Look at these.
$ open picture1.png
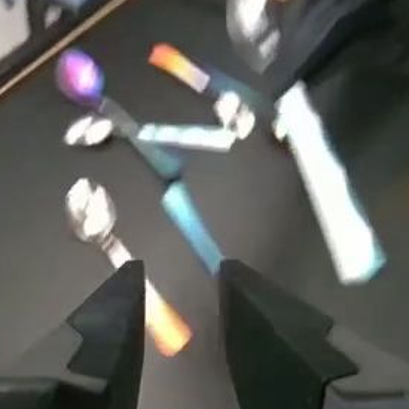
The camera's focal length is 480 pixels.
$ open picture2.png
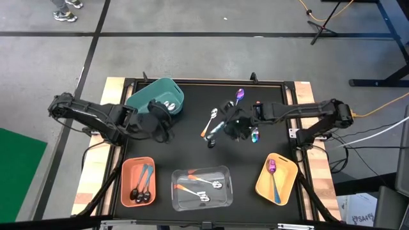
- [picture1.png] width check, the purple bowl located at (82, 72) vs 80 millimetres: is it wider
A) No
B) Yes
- A)
